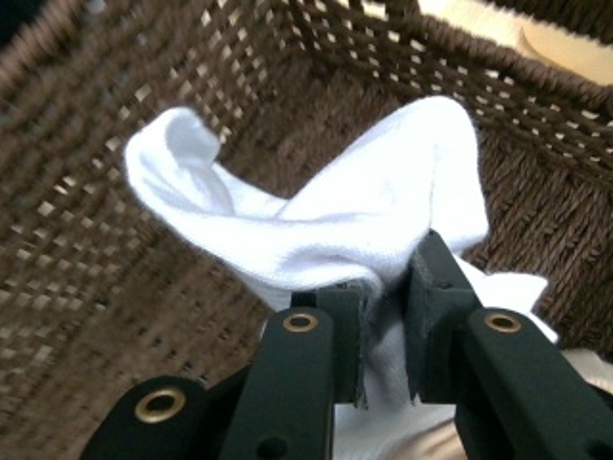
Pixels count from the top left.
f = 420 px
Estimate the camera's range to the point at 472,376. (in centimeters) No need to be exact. Approx. 7cm
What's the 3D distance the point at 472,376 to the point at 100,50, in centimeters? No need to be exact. Approx. 17cm
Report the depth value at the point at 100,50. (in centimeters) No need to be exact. Approx. 16cm
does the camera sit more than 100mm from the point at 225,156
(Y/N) Y
